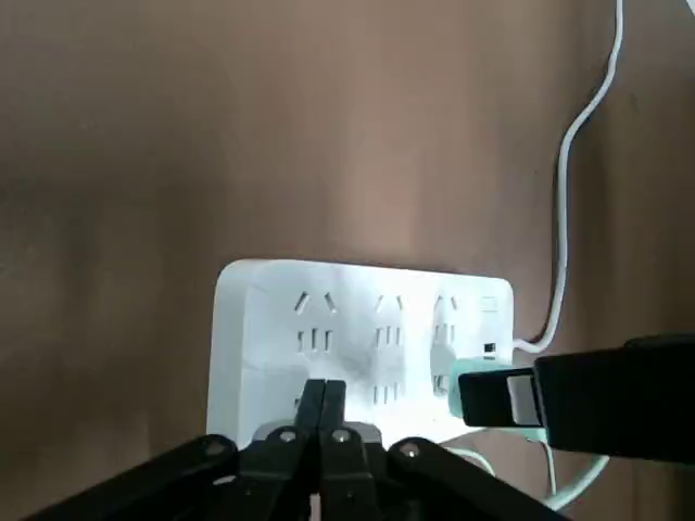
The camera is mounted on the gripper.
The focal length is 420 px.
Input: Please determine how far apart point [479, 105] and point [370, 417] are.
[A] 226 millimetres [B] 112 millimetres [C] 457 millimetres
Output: [A] 226 millimetres
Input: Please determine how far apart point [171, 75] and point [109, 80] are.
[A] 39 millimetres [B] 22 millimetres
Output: [B] 22 millimetres
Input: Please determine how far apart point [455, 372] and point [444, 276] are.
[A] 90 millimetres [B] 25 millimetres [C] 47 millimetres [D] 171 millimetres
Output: [C] 47 millimetres
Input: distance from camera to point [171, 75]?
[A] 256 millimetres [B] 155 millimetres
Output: [B] 155 millimetres
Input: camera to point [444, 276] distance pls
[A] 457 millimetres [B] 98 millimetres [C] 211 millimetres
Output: [C] 211 millimetres
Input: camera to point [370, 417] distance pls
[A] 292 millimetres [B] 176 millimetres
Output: [B] 176 millimetres
